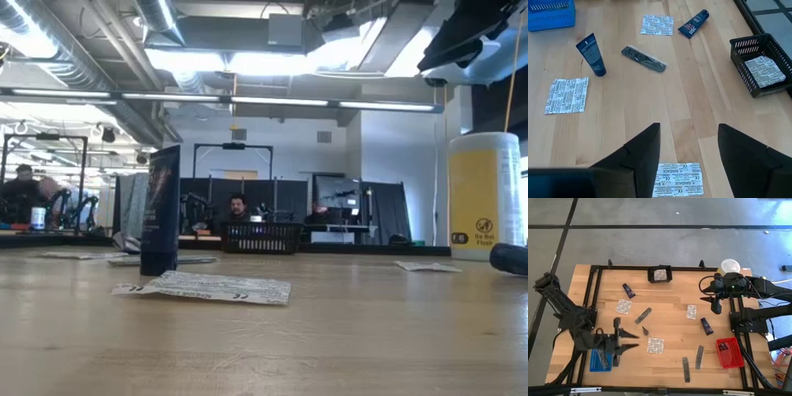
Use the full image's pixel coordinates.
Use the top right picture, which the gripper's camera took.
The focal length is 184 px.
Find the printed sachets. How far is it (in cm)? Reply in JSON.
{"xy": [567, 95], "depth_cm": 40.9}
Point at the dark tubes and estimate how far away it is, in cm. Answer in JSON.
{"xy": [591, 53], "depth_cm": 38.2}
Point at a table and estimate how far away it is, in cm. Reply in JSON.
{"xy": [664, 113], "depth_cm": 39.6}
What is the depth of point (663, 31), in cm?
52.6
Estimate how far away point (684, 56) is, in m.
0.480
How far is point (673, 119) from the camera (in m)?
0.388
